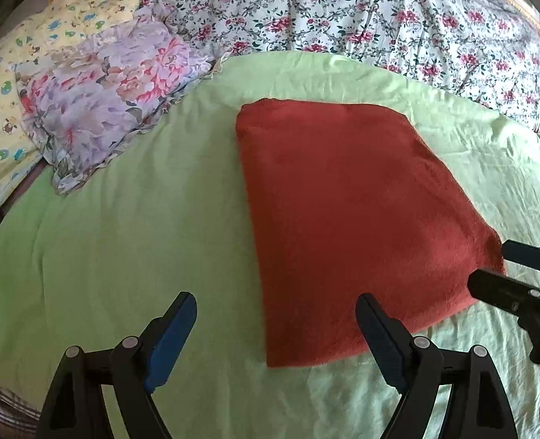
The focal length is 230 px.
In this image, is the spot at [341, 54] over 900 mm away from the camera? Yes or no?
no
In this image, is the spot at [414, 202] over 390 mm away from the camera? Yes or no?
no
In this image, is the spot at [380, 381] over 290 mm away from the camera? Yes or no?
no
In this image, is the spot at [298, 160] over 400 mm away from the camera? Yes or no?
no
In this image, is the spot at [460, 146] over 700 mm away from the camera? Yes or no?
no
In this image, is the spot at [427, 321] over 57 mm away from the camera? Yes or no?
yes
